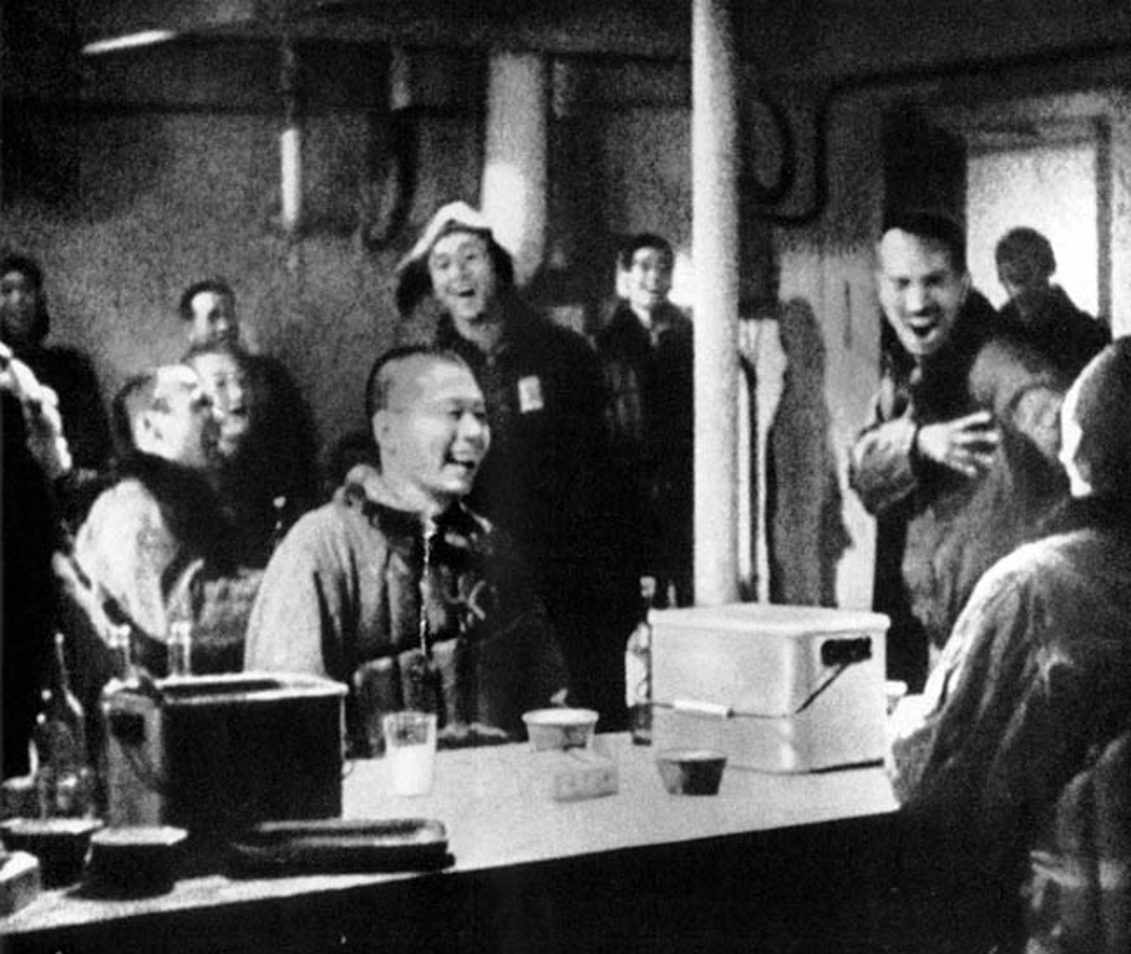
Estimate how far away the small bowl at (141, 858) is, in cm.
246.7
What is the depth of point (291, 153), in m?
3.449
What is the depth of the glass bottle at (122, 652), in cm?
332.2
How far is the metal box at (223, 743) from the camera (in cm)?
268.9
